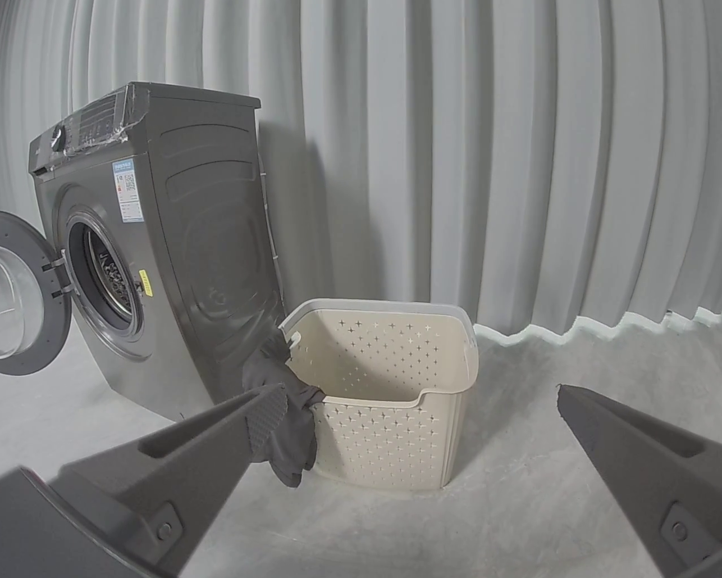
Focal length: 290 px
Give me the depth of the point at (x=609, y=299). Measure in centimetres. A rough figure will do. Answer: 87
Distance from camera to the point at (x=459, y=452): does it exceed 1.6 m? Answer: No.
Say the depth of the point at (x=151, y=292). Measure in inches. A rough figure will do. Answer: 21
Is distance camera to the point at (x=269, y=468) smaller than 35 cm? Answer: No.
